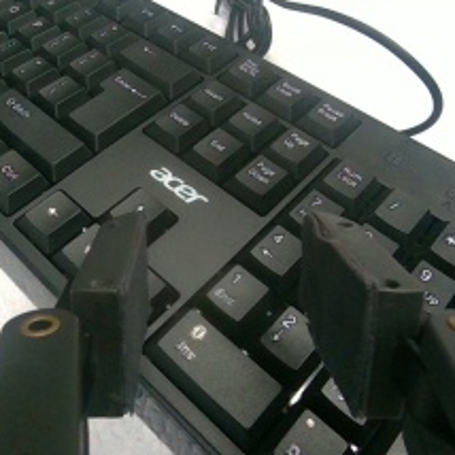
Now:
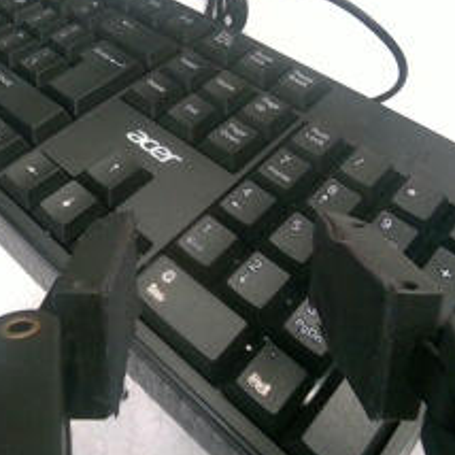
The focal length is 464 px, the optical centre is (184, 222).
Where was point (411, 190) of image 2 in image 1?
[450, 237]
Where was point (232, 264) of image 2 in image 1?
[264, 318]
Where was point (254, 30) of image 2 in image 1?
[276, 53]
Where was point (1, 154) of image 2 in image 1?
[20, 192]
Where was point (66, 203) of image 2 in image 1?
[89, 248]
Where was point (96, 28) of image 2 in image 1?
[116, 55]
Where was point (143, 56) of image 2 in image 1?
[166, 86]
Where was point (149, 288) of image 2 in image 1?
[179, 345]
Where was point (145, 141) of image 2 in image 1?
[169, 179]
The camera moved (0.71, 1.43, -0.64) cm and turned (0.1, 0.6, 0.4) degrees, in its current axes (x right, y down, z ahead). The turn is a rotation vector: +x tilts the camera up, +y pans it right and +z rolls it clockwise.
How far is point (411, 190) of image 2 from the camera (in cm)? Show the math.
Match in image 1: (450, 237)
Lens distortion: small
With the camera's turn undone = (450, 237) rotated by (-0.1, -0.6, -0.4) degrees = (444, 236)
Parallax in y = 236 − 190 = 46 px
Pixels from centre = 236 − 222 = 14 px
Depth = (focal length × move down − pixels from centre × move ahead) ÷ parallax = (464 × 1.43 − 14 × (-0.64)) ÷ 46 = (663.52 − (-8.96)) ÷ 46 = 672.48 ÷ 46 = 14.6 cm
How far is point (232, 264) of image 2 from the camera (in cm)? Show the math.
Match in image 1: (264, 318)
Lens distortion: small
With the camera's turn undone = (264, 318) rotated by (-0.1, -0.6, -0.4) degrees = (260, 318)
Parallax in y = 318 − 264 = 54 px
Pixels from centre = 318 − 222 = 96 px
Depth = (focal length × move down − pixels from centre × move ahead) ÷ parallax = (464 × 1.43 − 96 × (-0.64)) ÷ 54 = (663.52 − (-61.44)) ÷ 54 = 724.96 ÷ 54 = 13.4 cm
